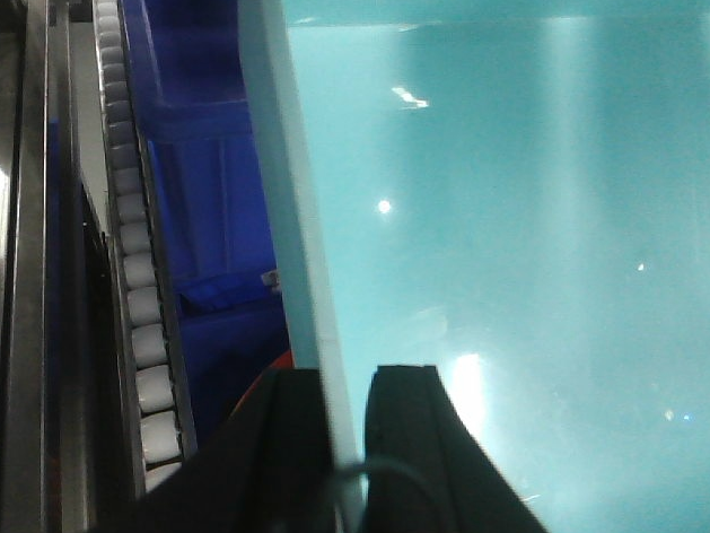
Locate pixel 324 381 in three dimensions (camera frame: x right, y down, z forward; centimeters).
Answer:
(-0.6, 2.1, 10.3)

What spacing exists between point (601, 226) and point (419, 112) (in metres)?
0.090

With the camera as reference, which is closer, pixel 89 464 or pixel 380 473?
pixel 380 473

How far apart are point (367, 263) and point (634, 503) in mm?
137

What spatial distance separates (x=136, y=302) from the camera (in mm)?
442

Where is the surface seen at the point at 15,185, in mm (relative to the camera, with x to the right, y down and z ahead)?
(-267, -64, 433)

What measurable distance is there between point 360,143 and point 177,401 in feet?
0.898

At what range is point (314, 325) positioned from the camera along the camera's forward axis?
0.116m

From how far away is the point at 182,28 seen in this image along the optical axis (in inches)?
24.22

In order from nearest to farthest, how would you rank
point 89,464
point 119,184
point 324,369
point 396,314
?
point 324,369, point 396,314, point 89,464, point 119,184

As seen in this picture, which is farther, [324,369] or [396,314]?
[396,314]

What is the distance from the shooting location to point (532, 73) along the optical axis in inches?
9.12

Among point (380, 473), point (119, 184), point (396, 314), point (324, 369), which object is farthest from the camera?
point (119, 184)

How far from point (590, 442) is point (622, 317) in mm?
51

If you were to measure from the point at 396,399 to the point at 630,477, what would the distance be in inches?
6.78

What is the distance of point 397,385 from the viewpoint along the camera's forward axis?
9.9 cm

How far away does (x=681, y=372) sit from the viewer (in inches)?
9.32

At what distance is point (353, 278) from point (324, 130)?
0.194 feet

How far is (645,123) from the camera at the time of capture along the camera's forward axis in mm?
247

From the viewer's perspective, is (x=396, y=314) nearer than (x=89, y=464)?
Yes

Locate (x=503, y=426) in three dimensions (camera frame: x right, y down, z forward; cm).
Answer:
(5.5, 5.9, 21.3)

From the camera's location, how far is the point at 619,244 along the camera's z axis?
0.237 m

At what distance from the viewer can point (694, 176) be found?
0.251 m
